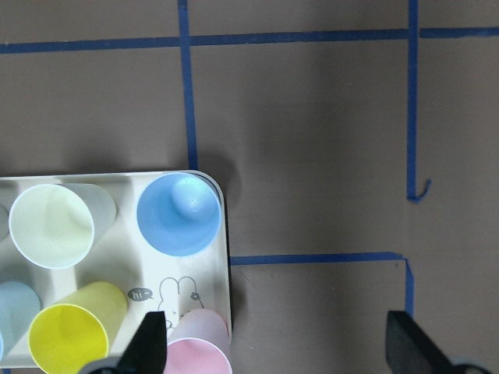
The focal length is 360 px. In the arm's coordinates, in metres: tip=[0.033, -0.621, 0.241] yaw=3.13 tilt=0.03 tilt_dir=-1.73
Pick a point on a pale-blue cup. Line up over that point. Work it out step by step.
Pale-blue cup: pixel (179, 210)
Spot straight below the gripper: (263, 221)
Gap right in the picture ≈ -0.093 m
Gap up in the picture ≈ 0.014 m
Picture right, in the arm's axes = (cos(yaw), sin(yaw)) = (cos(3.13), sin(3.13)) = (-1.000, 0.012)
Picture up, in the arm's axes = (-sin(yaw), cos(yaw)) = (-0.012, -1.000)
Move = gap right × picture right + gap up × picture up = -0.093 × (-1.000, 0.012) + 0.014 × (-0.012, -1.000) = (0.093, -0.015) m
New position = tip + move = (0.033, -0.621) + (0.093, -0.015) = (0.126, -0.636) m
Distance to move = √(0.093² + (-0.015)²) = 0.094 m
Lined up already (within 0.02 m)? 0.094 ≥ 0.02, so no
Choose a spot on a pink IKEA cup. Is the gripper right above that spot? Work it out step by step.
Pink IKEA cup: pixel (203, 333)
Spot straight below the gripper: (263, 221)
Gap right in the picture ≈ -0.062 m
Gap up in the picture ≈ -0.098 m
Picture right, in the arm's axes = (cos(yaw), sin(yaw)) = (cos(3.13), sin(3.13)) = (-1.000, 0.012)
Picture up, in the arm's axes = (-sin(yaw), cos(yaw)) = (-0.012, -1.000)
Move = gap right × picture right + gap up × picture up = -0.062 × (-1.000, 0.012) + (-0.098) × (-0.012, -1.000) = (0.063, 0.097) m
New position = tip + move = (0.033, -0.621) + (0.063, 0.097) = (0.096, -0.524) m
Distance to move = √(0.063² + 0.097²) = 0.116 m
Lined up (within 0.02 m)? 0.116 ≥ 0.02, so no
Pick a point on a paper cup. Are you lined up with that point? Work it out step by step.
Paper cup: pixel (73, 333)
Spot straight below the gripper: (263, 221)
Gap right in the picture ≈ -0.207 m
Gap up in the picture ≈ -0.112 m
Picture right, in the arm's axes = (cos(yaw), sin(yaw)) = (cos(3.13), sin(3.13)) = (-1.000, 0.012)
Picture up, in the arm's axes = (-sin(yaw), cos(yaw)) = (-0.012, -1.000)
Move = gap right × picture right + gap up × picture up = -0.207 × (-1.000, 0.012) + (-0.112) × (-0.012, -1.000) = (0.208, 0.110) m
New position = tip + move = (0.033, -0.621) + (0.208, 0.110) = (0.241, -0.511) m
Distance to move = √(0.208² + 0.110²) = 0.235 m
Lined up (within 0.02 m)? 0.235 ≥ 0.02, so no
